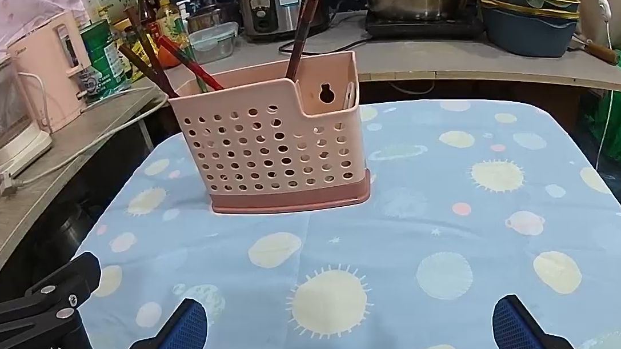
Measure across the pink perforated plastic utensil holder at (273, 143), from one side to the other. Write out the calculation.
True span ≈ 15.9 cm
Edge pixels: (260, 64), (279, 212)
Span in pixels = sqrt((279 - 260)^2 + (212 - 64)^2) = 149 px
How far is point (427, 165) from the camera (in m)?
0.408
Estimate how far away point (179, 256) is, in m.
0.341
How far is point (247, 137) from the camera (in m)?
0.325
